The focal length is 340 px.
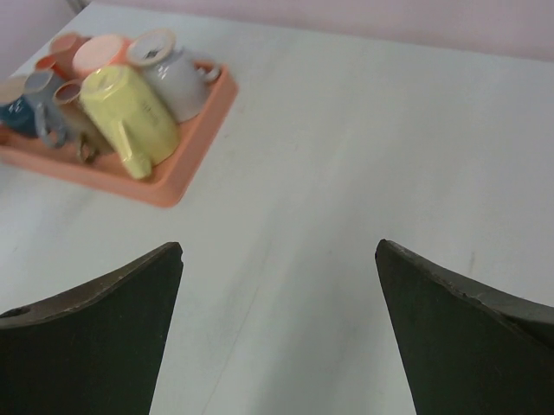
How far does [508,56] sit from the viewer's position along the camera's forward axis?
1.472ft

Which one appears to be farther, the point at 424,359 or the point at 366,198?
the point at 366,198

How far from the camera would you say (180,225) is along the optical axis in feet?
1.348

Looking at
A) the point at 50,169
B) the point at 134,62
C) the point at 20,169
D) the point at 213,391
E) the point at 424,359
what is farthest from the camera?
the point at 20,169

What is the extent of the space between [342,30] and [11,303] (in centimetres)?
59.7

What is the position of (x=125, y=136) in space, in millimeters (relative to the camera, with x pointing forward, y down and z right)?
(385, -84, -178)

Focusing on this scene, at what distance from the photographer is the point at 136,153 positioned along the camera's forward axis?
0.396 metres

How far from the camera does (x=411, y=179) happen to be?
383mm

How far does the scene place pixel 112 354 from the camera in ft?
0.294

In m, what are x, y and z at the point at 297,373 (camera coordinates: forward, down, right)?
(0.307, 0.149, 0.015)

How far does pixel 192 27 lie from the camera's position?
623 millimetres

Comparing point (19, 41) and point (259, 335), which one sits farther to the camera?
point (19, 41)

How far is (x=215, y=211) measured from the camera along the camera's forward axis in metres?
0.411

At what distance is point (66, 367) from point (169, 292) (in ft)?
0.207

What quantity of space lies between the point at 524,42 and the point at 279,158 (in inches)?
14.01

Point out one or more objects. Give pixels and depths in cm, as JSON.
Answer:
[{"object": "grey mug", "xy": [173, 73], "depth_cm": 42.7}]

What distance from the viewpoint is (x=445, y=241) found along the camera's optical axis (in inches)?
13.40

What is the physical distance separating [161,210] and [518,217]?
0.402m
